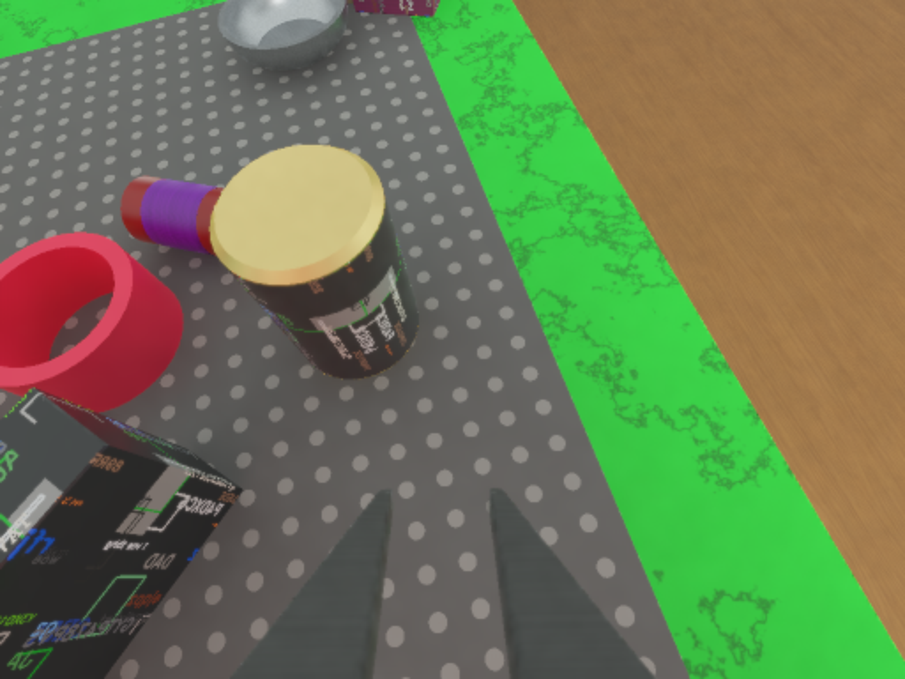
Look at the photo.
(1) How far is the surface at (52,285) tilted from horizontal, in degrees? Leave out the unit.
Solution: 90
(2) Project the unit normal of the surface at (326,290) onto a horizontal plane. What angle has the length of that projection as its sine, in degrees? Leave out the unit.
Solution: 90
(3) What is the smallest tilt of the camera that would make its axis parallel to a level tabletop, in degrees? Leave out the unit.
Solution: 64
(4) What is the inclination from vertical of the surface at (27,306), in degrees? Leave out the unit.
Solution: 0
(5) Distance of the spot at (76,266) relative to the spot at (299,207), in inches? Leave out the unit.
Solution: 7.7
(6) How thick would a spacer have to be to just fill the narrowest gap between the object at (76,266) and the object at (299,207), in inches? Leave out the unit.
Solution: 3.0
